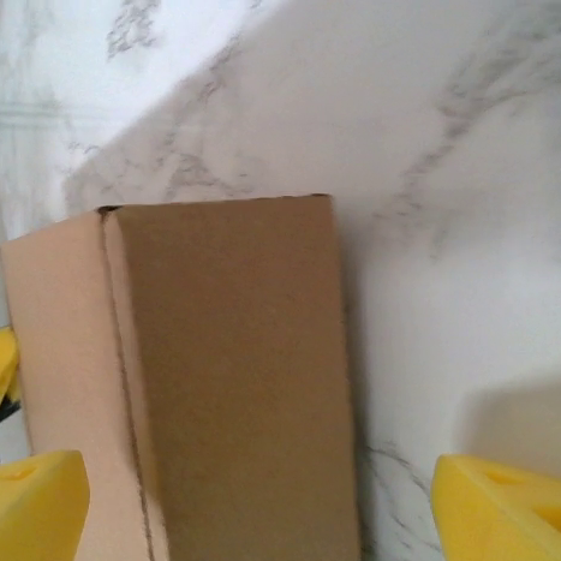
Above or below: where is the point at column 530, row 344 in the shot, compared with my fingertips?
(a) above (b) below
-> (a)
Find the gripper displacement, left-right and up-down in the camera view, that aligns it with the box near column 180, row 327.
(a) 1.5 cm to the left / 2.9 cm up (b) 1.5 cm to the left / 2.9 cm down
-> (a)
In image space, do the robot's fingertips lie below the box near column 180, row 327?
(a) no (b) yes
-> (b)
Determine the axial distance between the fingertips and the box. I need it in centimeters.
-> 0.8 cm
